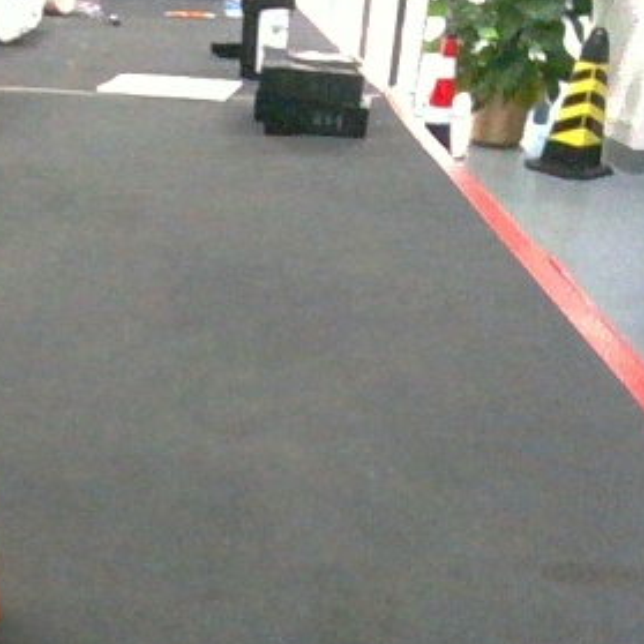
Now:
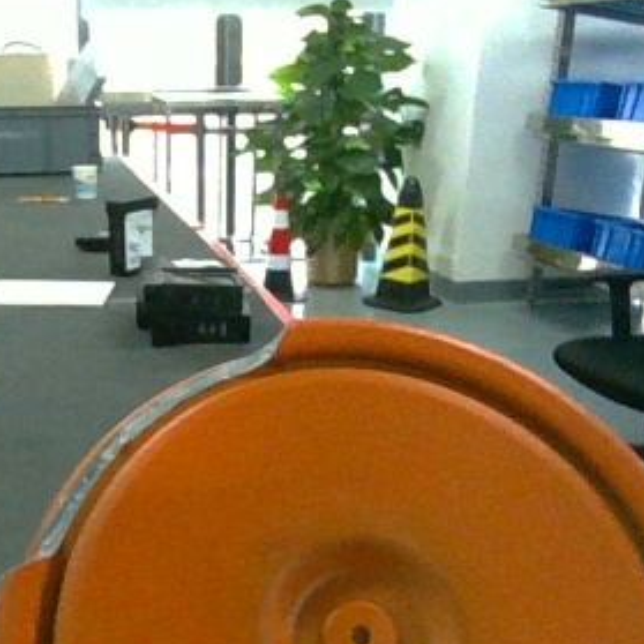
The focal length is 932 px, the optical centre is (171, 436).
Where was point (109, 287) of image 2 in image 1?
[235, 86]
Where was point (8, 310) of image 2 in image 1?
[130, 98]
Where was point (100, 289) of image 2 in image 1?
[225, 87]
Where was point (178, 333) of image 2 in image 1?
[293, 124]
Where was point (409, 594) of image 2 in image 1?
out of view
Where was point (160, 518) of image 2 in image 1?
moved
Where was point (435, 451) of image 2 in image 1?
out of view
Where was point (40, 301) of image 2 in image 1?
[164, 92]
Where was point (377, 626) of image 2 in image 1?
out of view
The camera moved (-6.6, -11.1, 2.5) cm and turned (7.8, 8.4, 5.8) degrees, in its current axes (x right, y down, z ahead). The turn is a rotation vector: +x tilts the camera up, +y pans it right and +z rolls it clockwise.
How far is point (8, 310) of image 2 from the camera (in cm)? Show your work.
Match in image 1: (130, 98)
Lens distortion: small
With the camera's turn undone = (130, 98) rotated by (-7.8, -8.4, -5.8) degrees = (-32, 243)
Disparity in y = 243 - 310 = -67 px
Pixels from centre = 243 - 436 = -193 px
Depth = (focal length * move down - pixels from centre * move ahead) / disparity = (932 * (-11.1) - (-193) * 2.5) / (-67) = (-10345.2 - (-482.5)) / (-67) = -9862.7 / (-67) = 147.2 cm
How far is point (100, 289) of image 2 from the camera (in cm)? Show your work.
Match in image 1: (225, 87)
Lens distortion: small
With the camera's turn undone = (225, 87) rotated by (-7.8, -8.4, -5.8) degrees = (61, 227)
Disparity in y = 227 - 289 = -62 px
Pixels from centre = 227 - 436 = -209 px
Depth = (focal length * move down - pixels from centre * move ahead) / disparity = (932 * (-11.1) - (-209) * 2.5) / (-62) = (-10345.2 - (-522.5)) / (-62) = -9822.7 / (-62) = 158.4 cm
